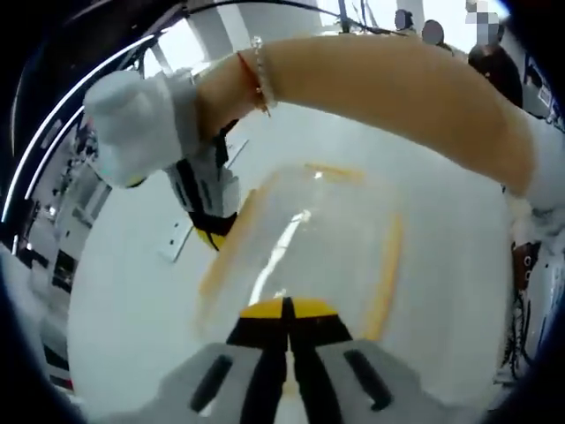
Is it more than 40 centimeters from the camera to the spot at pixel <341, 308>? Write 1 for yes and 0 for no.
0

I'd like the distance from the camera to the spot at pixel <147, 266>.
around 26.8 centimeters

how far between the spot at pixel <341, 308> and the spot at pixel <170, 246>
around 28.6 centimeters

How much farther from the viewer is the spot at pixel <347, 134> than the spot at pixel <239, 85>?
around 21.5 centimeters

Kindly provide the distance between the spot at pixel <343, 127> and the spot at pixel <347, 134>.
around 2.7 centimeters

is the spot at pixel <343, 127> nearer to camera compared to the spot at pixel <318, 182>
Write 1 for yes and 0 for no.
0

